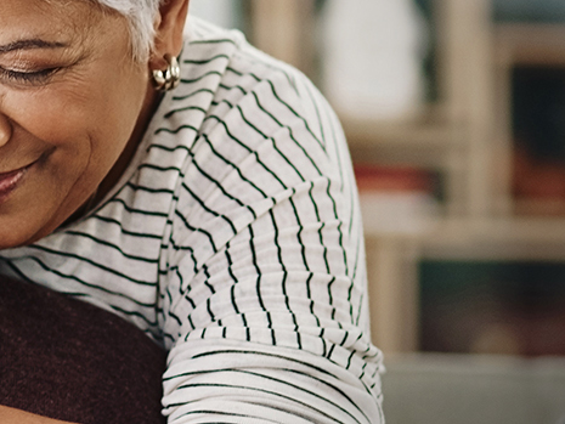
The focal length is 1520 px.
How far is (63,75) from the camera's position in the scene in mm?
1025

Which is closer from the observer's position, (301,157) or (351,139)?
(301,157)

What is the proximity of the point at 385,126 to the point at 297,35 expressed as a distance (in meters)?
0.33

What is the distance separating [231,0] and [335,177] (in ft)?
9.27

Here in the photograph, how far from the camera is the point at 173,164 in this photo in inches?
43.7

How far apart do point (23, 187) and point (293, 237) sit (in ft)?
0.62

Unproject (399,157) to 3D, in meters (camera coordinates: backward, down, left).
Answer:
(-4.08, -0.15, -0.31)

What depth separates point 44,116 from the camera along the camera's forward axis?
1.01 metres

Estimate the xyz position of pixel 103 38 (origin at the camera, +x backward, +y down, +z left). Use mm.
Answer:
(-1030, -117, 120)

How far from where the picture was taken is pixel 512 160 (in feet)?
13.5

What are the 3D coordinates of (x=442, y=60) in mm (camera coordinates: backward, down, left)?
(-4072, -405, -427)

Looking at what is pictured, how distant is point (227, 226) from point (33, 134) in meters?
0.15

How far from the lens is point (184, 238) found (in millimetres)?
1093

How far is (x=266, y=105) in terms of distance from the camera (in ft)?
3.76

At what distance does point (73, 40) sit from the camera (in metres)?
1.01

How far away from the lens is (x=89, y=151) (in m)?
1.06

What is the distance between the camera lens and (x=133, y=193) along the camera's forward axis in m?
1.12

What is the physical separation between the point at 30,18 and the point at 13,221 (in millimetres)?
152

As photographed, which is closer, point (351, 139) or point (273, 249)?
point (273, 249)

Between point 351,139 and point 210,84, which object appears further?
point 351,139

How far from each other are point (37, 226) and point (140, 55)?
140 mm
